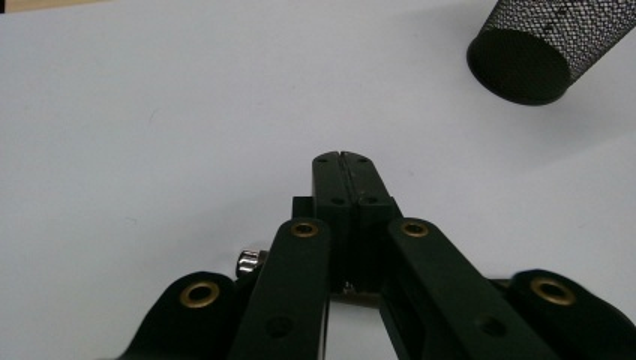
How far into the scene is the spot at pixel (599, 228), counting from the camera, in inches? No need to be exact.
About 8 in.

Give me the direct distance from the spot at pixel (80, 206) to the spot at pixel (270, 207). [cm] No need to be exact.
About 11 cm.

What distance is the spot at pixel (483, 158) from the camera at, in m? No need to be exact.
About 0.23 m.

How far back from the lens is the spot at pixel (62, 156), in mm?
About 197 mm.

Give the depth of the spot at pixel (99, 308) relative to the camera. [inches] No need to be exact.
About 6 in.

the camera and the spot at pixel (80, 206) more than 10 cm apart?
Yep.

